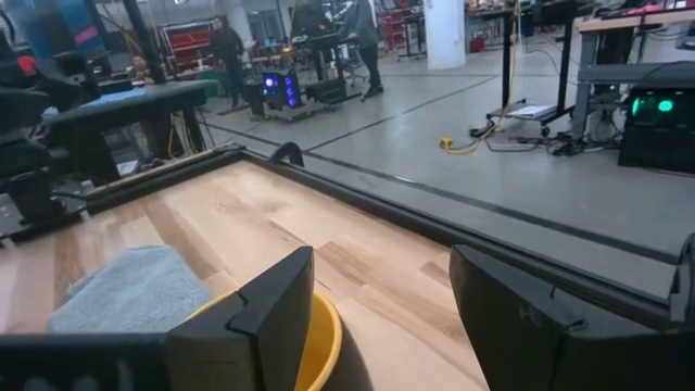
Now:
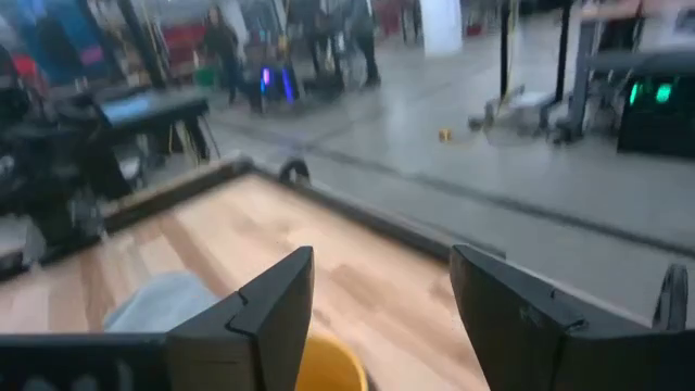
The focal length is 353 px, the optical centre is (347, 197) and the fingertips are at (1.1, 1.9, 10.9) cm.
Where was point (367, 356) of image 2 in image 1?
[354, 330]
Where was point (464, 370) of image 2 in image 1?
[456, 346]
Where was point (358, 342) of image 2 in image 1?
[344, 316]
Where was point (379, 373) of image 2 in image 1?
[366, 347]
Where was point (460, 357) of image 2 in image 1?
[453, 334]
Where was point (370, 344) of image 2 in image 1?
[357, 319]
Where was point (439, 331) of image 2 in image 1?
[430, 306]
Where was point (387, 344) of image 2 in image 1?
[374, 317]
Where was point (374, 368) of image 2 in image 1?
[360, 342]
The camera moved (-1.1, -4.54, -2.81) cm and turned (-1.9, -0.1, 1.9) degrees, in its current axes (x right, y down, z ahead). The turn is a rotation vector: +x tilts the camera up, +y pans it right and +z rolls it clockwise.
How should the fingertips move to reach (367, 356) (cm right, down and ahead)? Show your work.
Match in image 1: (354, 330)
Lens distortion: small
Without the rotation = (354, 330) rotated by (1.9, 0.1, -1.9) degrees = (359, 316)
Disparity in y = 316 - 356 = -40 px
Pixels from centre = 316 - 197 = 119 px
Depth = (focal length × move down - pixels from centre × move ahead) / disparity = (353 × (-4.54) - 119 × (-2.81)) / (-40) = (-1602.62 - (-334.39)) / (-40) = -1268.23 / (-40) = 31.7 cm
Right of the camera = (x - centre x) × depth / focal length = (367 - 347) × 31.7 / 353 = 1.8 cm
Down from the camera = (y - centre y) × depth / focal length = (356 - 197) × 31.7 / 353 = 14.3 cm
Offset = (right, down, depth) - fingertips = (1.8, 14.3, 31.7) - (1.1, 1.9, 10.9) = (0.7, 12.4, 20.8) cm
Would closing now pinch that exact spot? no
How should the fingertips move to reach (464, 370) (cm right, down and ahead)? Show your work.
Match in image 1: (456, 346)
Lens distortion: small
Without the rotation = (456, 346) rotated by (1.9, 0.1, -1.9) degrees = (460, 329)
Disparity in y = 329 - 370 = -41 px
Pixels from centre = 329 - 197 = 132 px
Depth = (focal length × move down - pixels from centre × move ahead) / disparity = (353 × (-4.54) - 132 × (-2.81)) / (-41) = (-1602.62 - (-370.92)) / (-41) = -1231.7 / (-41) = 30.0 cm
Right of the camera ≈ 10.0 cm
Down from the camera ≈ 14.9 cm
Offset = (right, down, depth) - fingertips = (10.0, 14.9, 30.0) - (1.1, 1.9, 10.9) = (8.9, 13.0, 19.1) cm
Would closing now pinch that exact spot? no
